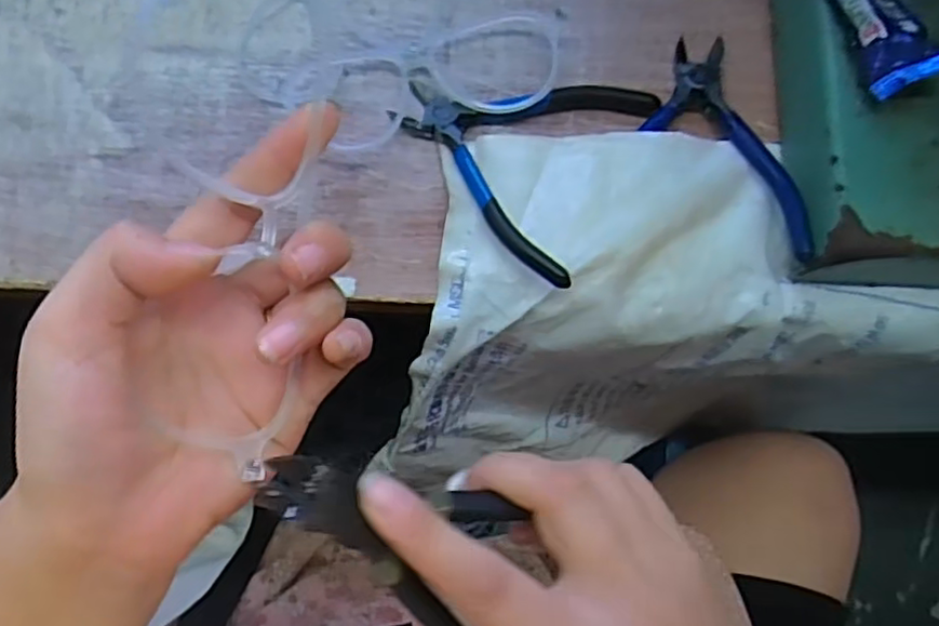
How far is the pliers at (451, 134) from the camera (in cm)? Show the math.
Edges: (405, 117), (646, 117)
Physical span across the line of sight ≈ 11.4 cm
Apparent span = 646 - 405 = 241 px
Focal length ≈ 720 px
Distance = focal length × physical span / apparent span = 720 × 11.4 / 241 = 34.1 cm
